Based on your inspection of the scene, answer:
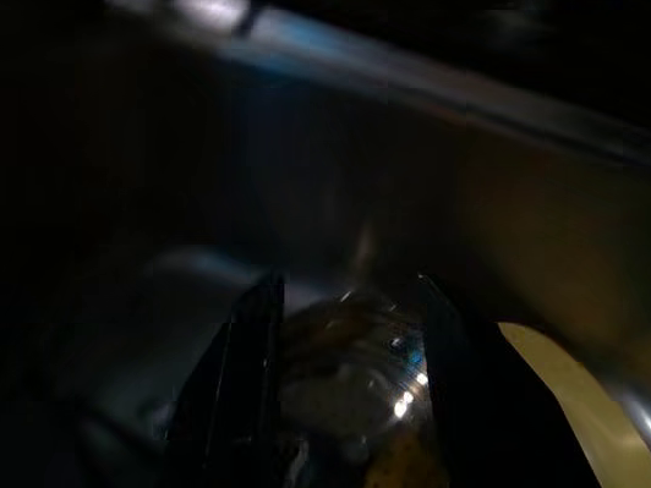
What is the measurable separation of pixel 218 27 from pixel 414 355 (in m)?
0.255

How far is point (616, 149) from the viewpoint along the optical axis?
0.297 m

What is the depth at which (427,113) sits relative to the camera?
0.299 meters

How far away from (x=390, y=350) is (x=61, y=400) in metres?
0.219

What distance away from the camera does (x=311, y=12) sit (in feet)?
0.967

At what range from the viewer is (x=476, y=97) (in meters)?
0.297

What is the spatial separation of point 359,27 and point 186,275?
217mm

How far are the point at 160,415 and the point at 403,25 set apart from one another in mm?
294

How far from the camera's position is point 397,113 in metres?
0.300

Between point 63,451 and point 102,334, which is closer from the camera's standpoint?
point 63,451

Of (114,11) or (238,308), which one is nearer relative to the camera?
(238,308)

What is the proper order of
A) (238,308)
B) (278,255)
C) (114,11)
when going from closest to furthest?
(238,308), (114,11), (278,255)

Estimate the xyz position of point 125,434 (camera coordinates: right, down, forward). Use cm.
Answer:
(-12.5, 11.9, 30.5)

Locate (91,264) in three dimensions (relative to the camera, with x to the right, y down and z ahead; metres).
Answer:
(-0.163, 0.014, 0.334)

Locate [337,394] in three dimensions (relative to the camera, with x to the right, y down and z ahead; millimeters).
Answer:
(8, 107, 355)

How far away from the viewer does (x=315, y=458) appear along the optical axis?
0.328m

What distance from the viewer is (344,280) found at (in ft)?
1.301

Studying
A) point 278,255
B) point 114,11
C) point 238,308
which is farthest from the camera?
point 278,255

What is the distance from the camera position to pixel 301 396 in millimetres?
349

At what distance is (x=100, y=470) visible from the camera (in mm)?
288

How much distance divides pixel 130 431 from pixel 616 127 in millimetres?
354

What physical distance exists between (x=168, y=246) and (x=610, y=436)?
34.6cm

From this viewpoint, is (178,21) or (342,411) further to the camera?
(342,411)
